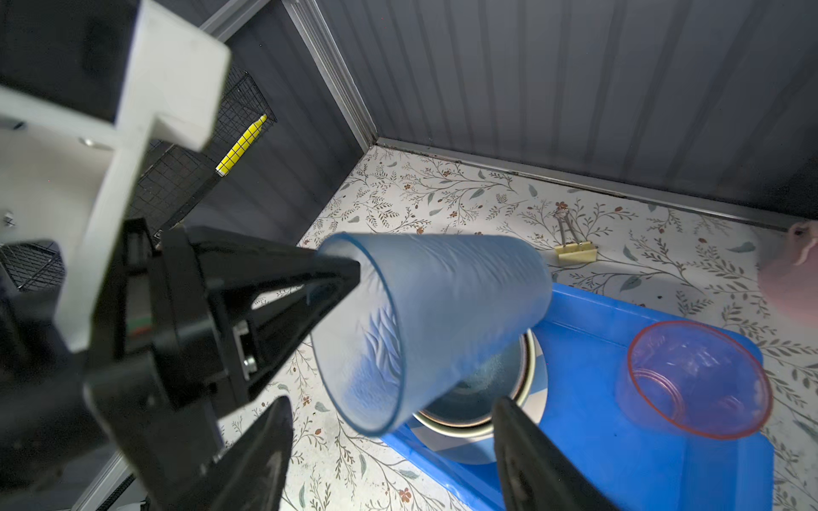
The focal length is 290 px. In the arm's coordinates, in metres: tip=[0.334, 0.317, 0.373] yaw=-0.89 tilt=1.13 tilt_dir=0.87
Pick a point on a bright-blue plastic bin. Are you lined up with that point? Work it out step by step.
Bright-blue plastic bin: at (652, 471)
Where the gripper would land, going straight down: (493, 456)
Error right in the image: about 0.162 m
Error up in the image: about -0.016 m
Image right, in the arm's axes = (cos(yaw), sin(yaw)) = (cos(-0.89), sin(-0.89)) = (0.629, -0.777)
Image up, in the arm's axes = (-sin(yaw), cos(yaw)) = (0.777, 0.629)
Move = error right * image right + error up * image up = 0.162 * (0.629, -0.777) + (-0.016) * (0.777, 0.629) = (0.089, -0.136) m
New position = tip + move = (0.334, 0.317) + (0.089, -0.136) = (0.423, 0.181) m
Length of the move = sqrt(0.089^2 + (-0.136)^2) = 0.163 m
Lined up (within 0.02 m)? 0.163 >= 0.02, so no
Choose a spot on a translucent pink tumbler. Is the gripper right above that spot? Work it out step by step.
Translucent pink tumbler: at (691, 384)
Where the gripper would land, going straight down: (493, 456)
Error right in the image: about 0.207 m
Error up in the image: about 0.050 m
Image right, in the arm's axes = (cos(yaw), sin(yaw)) = (cos(-0.89), sin(-0.89)) = (0.629, -0.777)
Image up, in the arm's axes = (-sin(yaw), cos(yaw)) = (0.777, 0.629)
Move = error right * image right + error up * image up = 0.207 * (0.629, -0.777) + 0.050 * (0.777, 0.629) = (0.169, -0.129) m
New position = tip + move = (0.334, 0.317) + (0.169, -0.129) = (0.503, 0.188) m
Length of the move = sqrt(0.169^2 + (-0.129)^2) = 0.213 m
Lined up (within 0.02 m)? 0.213 >= 0.02, so no
